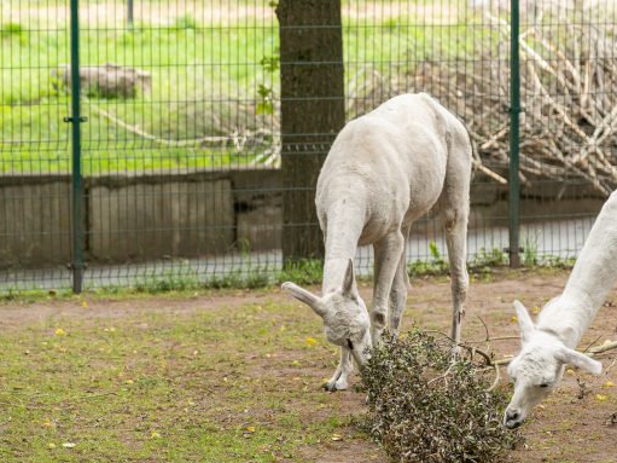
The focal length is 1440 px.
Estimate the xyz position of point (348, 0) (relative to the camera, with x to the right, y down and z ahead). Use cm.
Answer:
(39, -226, 1409)

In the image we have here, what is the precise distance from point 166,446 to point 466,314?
11.8 feet

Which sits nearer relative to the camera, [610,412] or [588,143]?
[610,412]

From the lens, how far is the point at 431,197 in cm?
856

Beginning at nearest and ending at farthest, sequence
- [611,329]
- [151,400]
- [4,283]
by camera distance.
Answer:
1. [151,400]
2. [611,329]
3. [4,283]

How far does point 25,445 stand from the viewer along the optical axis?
7.04 metres

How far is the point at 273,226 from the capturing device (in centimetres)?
1267

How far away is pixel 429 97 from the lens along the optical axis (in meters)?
9.15

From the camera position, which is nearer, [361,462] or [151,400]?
[361,462]

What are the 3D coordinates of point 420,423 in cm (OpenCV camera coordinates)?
(51, 87, 648)

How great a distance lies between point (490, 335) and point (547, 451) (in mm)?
2641

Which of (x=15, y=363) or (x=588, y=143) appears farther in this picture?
(x=588, y=143)

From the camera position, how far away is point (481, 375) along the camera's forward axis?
7.10 meters

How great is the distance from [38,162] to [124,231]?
6.30 ft

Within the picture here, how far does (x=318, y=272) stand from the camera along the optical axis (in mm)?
11390

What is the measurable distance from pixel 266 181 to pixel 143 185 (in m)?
1.17

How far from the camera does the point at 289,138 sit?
456 inches

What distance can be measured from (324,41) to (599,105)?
3.61 metres

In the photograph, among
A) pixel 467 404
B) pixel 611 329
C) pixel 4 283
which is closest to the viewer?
pixel 467 404

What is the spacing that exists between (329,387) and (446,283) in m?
3.57

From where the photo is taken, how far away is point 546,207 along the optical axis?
13638 millimetres

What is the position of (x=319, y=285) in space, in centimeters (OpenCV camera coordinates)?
(8, 42, 1101)

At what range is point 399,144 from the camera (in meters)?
8.29
